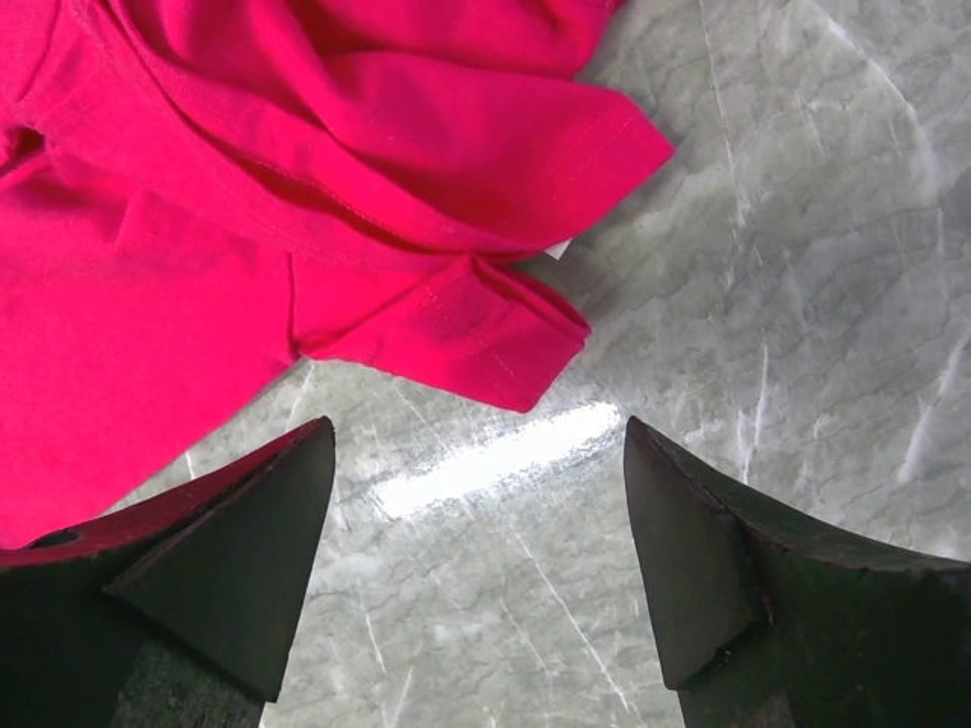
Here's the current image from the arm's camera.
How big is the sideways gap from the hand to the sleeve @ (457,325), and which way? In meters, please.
left: 0.007
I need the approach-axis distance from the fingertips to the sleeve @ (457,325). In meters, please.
0.037
